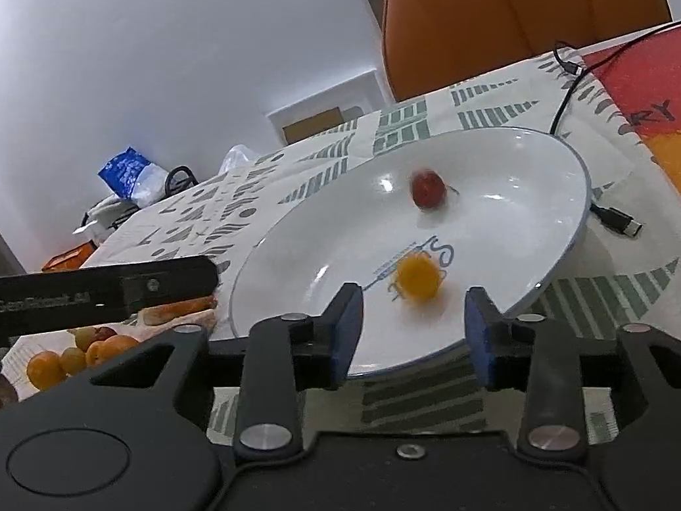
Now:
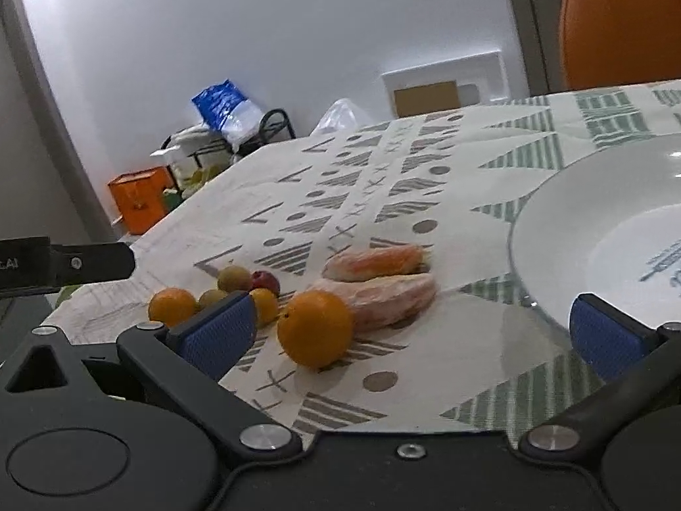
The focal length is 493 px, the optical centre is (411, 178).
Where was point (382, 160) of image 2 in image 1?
[210, 211]
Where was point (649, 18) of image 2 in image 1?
[473, 15]
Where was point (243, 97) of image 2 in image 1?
[146, 161]
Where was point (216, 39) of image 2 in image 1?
[111, 109]
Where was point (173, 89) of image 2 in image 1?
[81, 164]
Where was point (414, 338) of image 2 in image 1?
hidden
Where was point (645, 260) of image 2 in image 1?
[373, 269]
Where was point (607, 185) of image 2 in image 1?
[348, 205]
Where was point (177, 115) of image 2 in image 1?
[90, 190]
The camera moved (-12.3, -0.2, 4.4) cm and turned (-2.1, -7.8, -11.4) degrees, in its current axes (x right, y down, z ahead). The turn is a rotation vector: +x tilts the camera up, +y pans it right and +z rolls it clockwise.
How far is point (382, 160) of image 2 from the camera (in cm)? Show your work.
Same point in image 1: (210, 211)
Lens distortion: too large to triangulate
Depth by eye: about 49.7 cm
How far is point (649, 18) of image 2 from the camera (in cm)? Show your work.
Same point in image 1: (473, 15)
Lens distortion: too large to triangulate
Depth by eye: about 68.4 cm
